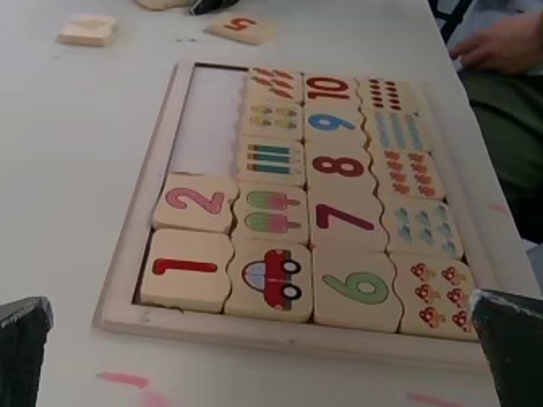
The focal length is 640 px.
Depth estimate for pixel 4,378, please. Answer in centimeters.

Approx. 7.6 centimeters

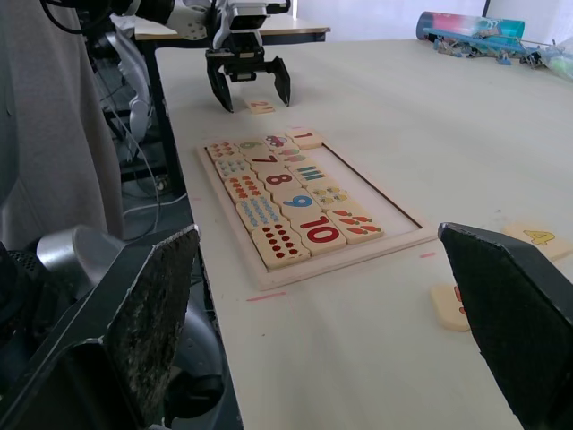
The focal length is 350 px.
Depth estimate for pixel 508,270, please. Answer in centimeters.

Approx. 7.2 centimeters

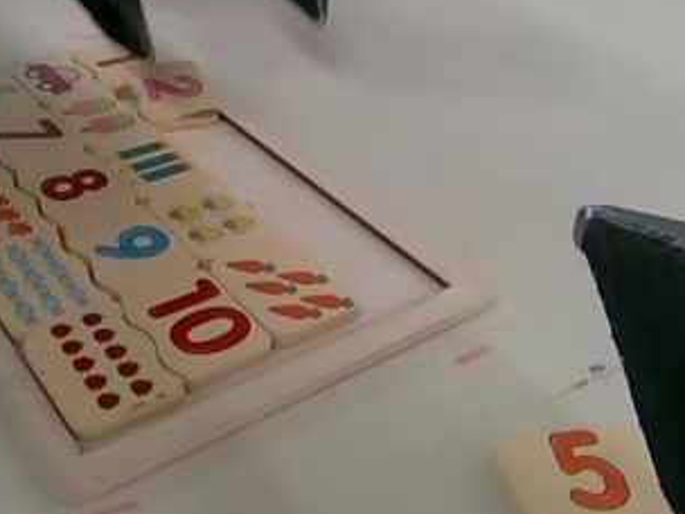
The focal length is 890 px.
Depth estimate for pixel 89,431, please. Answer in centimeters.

Approx. 19.2 centimeters

